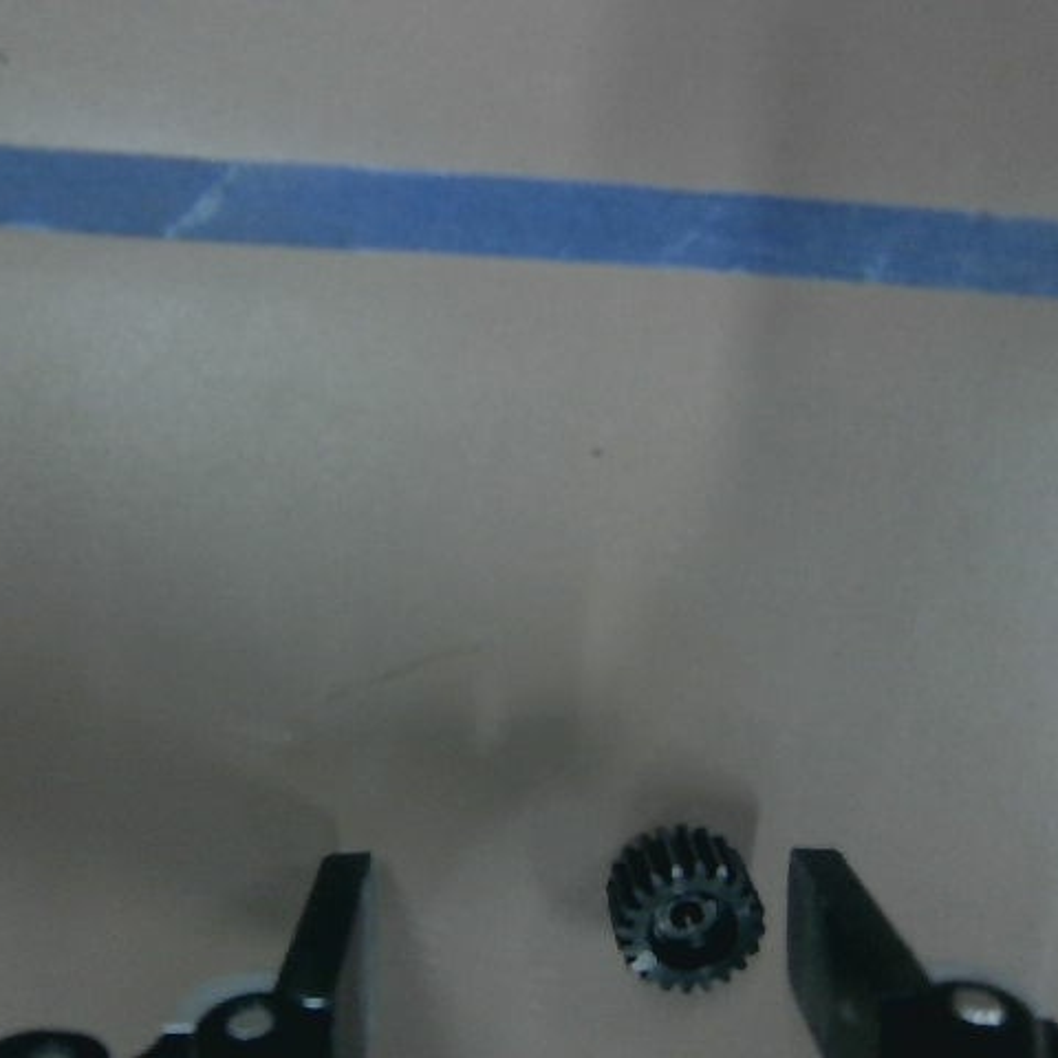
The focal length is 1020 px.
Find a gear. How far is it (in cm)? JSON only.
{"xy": [686, 904], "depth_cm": 15.0}
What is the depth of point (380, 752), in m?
0.150
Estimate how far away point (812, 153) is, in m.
0.132
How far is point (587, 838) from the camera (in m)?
0.156
